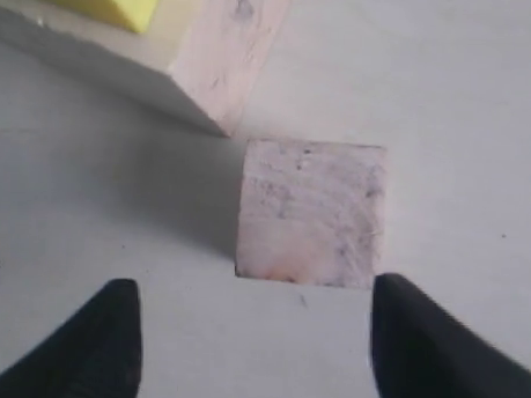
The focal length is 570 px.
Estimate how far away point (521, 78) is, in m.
0.191
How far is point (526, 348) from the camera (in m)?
0.179
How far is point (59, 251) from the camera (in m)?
0.206
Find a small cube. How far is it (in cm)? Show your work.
Pixel: (311, 213)
Edges: (240, 207), (382, 218)
Size in pixels = √((382 − 240)² + (218 − 207)²) = 142 px
Physical size ≈ 3.8 cm
Depth = focal length × physical size ÷ size in pixels = 570 × 3.8 ÷ 142 = 15.3 cm
